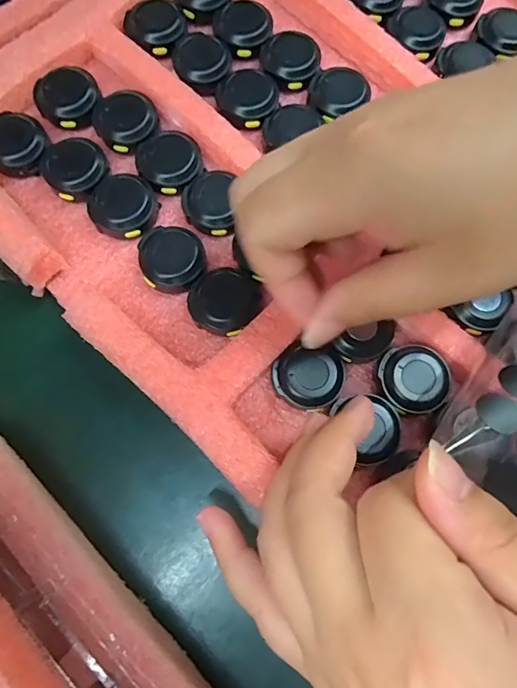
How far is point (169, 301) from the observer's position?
21.5cm

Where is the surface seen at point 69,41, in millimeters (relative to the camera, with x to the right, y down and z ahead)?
(-93, -150, 230)

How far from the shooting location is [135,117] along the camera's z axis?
223mm

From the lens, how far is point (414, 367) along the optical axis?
198mm

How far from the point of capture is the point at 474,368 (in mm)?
199

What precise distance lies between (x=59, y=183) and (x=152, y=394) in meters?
0.11

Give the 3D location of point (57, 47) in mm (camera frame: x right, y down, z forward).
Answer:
(-99, -146, 229)

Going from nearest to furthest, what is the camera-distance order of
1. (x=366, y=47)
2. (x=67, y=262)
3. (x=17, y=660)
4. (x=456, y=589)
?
(x=456, y=589), (x=17, y=660), (x=67, y=262), (x=366, y=47)

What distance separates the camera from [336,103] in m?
0.23

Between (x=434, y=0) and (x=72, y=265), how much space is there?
0.23m

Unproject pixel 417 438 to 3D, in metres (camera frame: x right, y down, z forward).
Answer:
(0.069, 0.041, 0.203)

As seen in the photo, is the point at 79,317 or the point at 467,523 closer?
the point at 467,523

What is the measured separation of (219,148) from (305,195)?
108 mm

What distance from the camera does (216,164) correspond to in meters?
0.23

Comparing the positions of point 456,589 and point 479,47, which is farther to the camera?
point 479,47

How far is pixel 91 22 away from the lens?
0.23 m

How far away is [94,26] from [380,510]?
0.26 m

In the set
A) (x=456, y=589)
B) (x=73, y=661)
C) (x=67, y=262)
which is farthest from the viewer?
(x=67, y=262)

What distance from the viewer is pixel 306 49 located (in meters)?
0.23

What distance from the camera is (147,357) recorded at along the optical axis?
0.19 m

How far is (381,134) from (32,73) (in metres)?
0.19

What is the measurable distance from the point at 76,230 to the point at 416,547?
195mm
